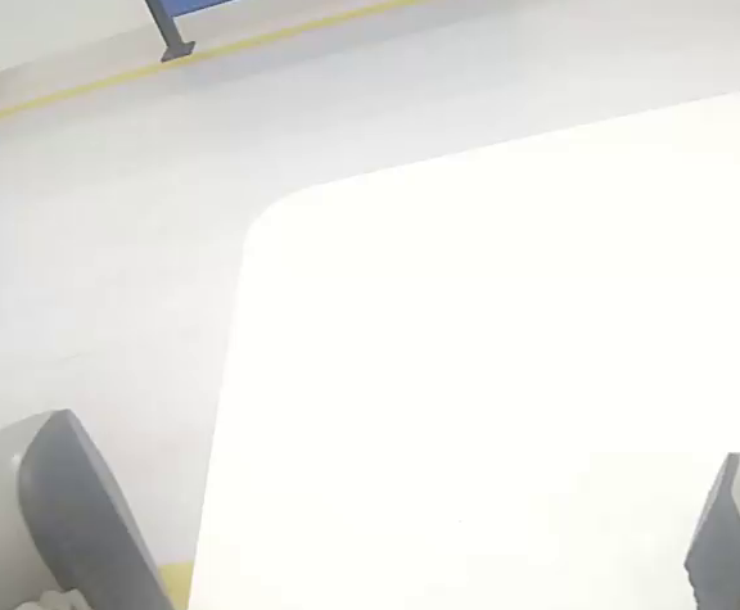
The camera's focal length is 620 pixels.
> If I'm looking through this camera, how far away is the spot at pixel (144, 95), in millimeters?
around 2785 mm
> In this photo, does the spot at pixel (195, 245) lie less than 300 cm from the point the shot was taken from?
yep
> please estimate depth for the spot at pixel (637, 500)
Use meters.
around 0.25 m
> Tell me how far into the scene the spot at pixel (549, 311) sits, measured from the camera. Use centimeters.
around 34 cm
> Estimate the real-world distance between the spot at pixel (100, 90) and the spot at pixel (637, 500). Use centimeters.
around 318 cm
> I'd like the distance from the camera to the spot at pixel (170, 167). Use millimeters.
around 2283 mm
